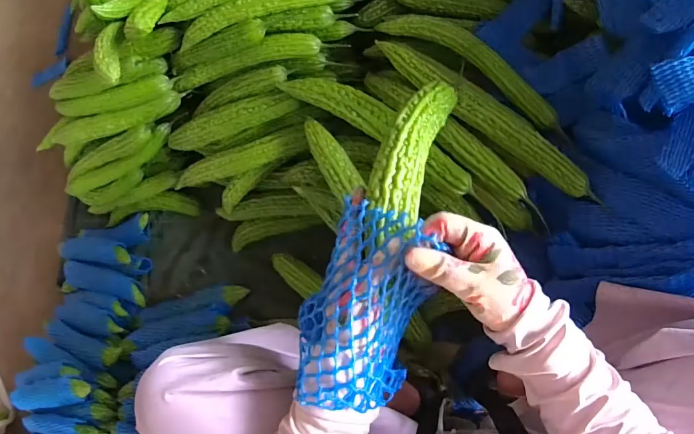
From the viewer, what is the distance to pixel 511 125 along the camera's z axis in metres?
0.51

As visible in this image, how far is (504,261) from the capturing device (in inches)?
11.50

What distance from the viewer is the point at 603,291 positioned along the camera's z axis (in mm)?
457

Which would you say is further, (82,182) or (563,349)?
(82,182)

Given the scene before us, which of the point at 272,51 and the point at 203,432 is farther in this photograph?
the point at 272,51

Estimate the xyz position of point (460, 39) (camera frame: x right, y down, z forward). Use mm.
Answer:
(163, -266, 551)

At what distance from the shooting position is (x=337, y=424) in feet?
1.04

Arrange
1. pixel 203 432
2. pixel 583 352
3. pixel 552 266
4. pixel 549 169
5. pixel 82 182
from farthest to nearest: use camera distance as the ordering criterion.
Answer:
pixel 82 182
pixel 552 266
pixel 549 169
pixel 203 432
pixel 583 352

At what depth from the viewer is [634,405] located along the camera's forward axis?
257mm

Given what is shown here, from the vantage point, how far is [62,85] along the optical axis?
62.3cm

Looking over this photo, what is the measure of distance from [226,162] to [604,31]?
0.61 m

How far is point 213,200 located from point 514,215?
1.858 ft

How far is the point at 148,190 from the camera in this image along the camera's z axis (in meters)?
0.78

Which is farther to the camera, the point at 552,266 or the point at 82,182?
the point at 82,182

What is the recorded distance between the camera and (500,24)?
1.827 ft

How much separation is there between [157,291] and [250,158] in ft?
1.35

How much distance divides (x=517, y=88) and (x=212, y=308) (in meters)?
0.64

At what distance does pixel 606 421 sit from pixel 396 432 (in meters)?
0.25

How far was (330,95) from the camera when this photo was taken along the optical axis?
56.6 cm

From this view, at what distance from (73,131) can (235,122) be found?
37.5 cm

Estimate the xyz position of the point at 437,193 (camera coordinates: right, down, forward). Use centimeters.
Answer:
(12.6, -3.4, 56.7)

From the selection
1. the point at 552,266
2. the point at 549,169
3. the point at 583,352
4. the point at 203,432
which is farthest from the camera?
the point at 552,266

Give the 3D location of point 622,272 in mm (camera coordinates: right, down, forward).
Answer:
(364, 69, 450)
